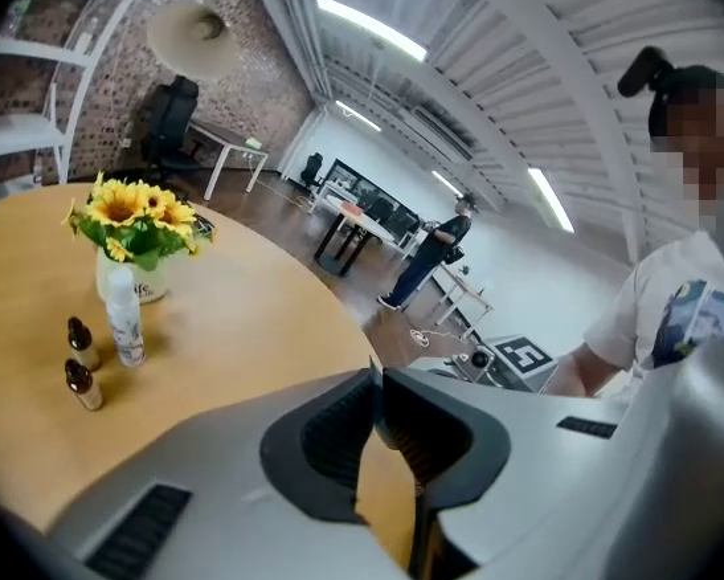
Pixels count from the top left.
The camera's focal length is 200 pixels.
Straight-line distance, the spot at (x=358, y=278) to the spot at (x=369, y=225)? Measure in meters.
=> 0.88m.
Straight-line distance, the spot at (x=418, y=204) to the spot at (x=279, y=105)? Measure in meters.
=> 4.06m.
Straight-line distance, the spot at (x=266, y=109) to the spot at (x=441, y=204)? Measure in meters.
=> 4.69m.
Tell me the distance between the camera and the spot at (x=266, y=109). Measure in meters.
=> 2.62m.
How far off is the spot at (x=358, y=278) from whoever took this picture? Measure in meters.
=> 2.87m.
